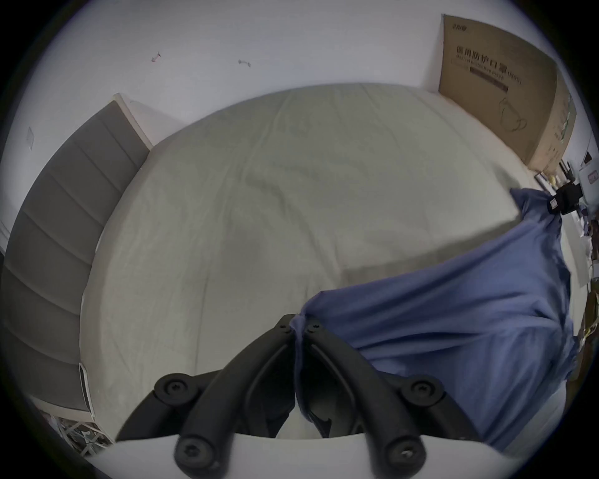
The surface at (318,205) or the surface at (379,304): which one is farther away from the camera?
surface at (318,205)
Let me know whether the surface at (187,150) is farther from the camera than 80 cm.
No
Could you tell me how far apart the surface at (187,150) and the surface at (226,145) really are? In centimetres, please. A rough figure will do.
17
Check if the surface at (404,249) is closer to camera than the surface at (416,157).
Yes
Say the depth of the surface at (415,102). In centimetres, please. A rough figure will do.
39
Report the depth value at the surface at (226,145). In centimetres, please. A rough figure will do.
36
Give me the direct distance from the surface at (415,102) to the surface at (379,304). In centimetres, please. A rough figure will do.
66
